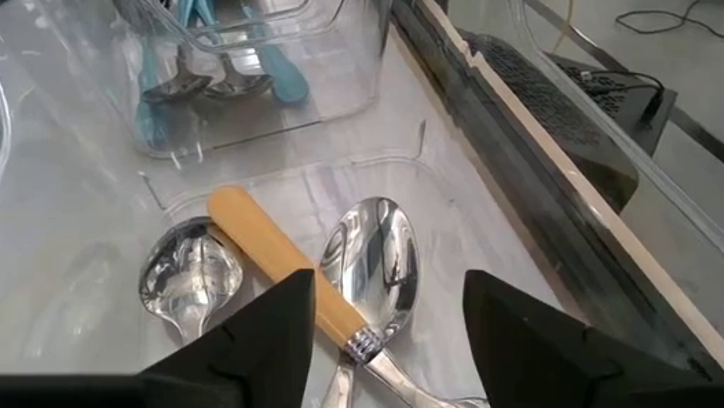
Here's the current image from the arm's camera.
Operator: From this vantage point, how far off is the spot at pixel column 589, row 219? Use millimeters. Answer in JSON.
Robot: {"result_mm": 201}
Operator: Q: distance between the spot at pixel column 431, row 236 and the spot at pixel column 238, row 117? Use millimeters. Answer in JSON.
Robot: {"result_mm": 133}
Operator: Give me the direct distance from the spot at pixel column 720, row 349 to the spot at pixel column 482, row 105. Use millimeters. Answer in JSON.
Robot: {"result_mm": 156}
Operator: How far do you reckon the spot at pixel column 348, row 86 is from the spot at pixel column 589, row 219? Use millimeters. Answer in JSON.
Robot: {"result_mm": 159}
Operator: For my depth test, please say which of the spot at pixel column 431, row 236 and the spot at pixel column 348, row 86 is the farther object. Answer in JSON.
Robot: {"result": "spot at pixel column 348, row 86"}
Operator: what depth is the spot at pixel column 720, row 349 at
Use millimeters. Answer in JSON.
Robot: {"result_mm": 163}
Operator: depth of the spot at pixel column 648, row 138 relative to the spot at pixel column 482, row 105, how much more
Use millimeters. Answer in JSON.
Robot: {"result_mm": 440}
